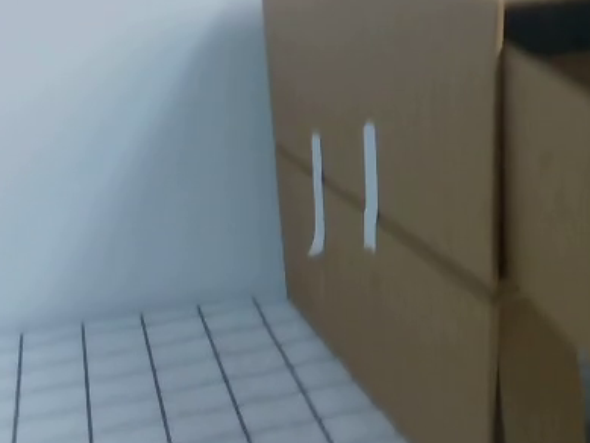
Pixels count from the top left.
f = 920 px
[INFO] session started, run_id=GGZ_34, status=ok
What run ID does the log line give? The run ID is GGZ_34.
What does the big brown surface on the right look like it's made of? Cardboard
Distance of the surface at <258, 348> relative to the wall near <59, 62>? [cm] Close to 25.0 cm.
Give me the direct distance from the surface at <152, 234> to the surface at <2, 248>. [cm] I get 11.0 cm.
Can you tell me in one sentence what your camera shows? I see a brown cardboard surface with two pale strips on it, next to a plain pale wall and above a light surface with dark lines.
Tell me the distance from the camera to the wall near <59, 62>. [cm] About 65.9 cm from the camera.
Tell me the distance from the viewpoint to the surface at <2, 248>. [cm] I'd say 70.3 cm.
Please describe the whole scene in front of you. A tall brown cardboard surface with a horizontal crease fills much of the right side, and two pale vertical strips cross the crease. On the left is a plain pale bluish wall. Below it is a light surface marked with dark lines, and the picture is a little blurry.
